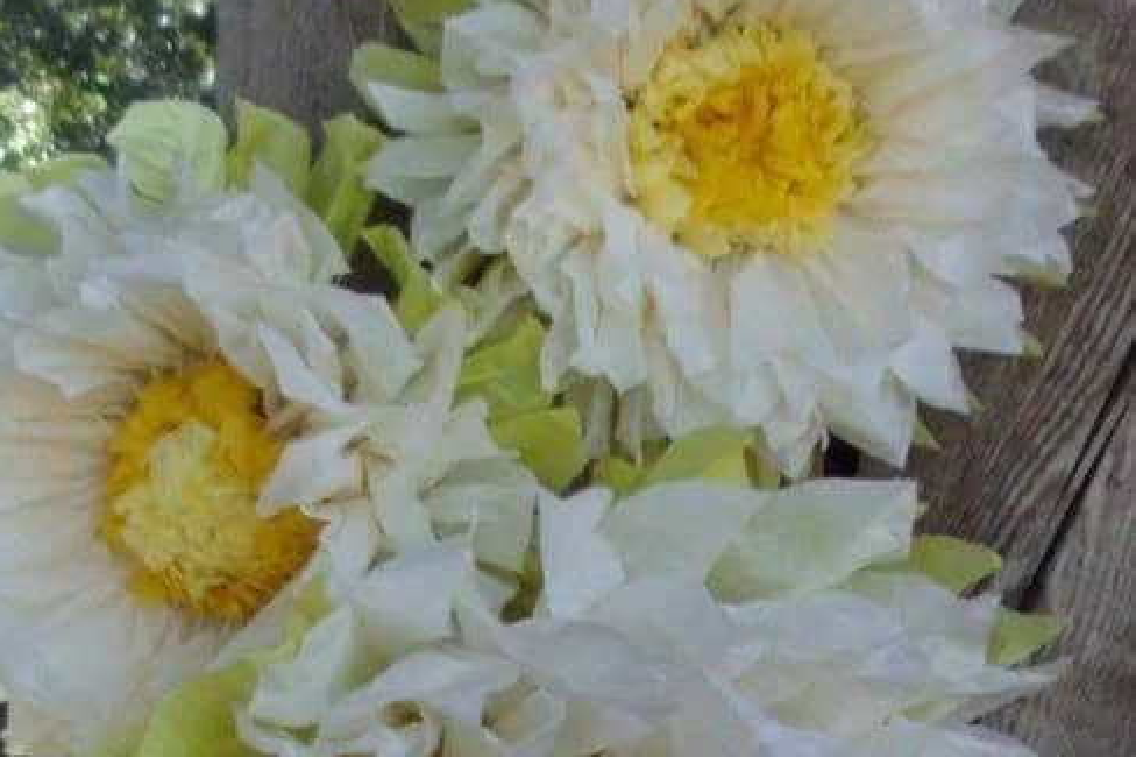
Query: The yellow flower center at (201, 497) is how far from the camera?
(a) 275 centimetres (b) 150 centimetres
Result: b
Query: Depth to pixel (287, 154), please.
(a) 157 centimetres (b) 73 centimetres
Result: a
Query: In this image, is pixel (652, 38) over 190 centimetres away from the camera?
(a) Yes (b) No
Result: b
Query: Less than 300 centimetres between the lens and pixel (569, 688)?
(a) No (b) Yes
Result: b
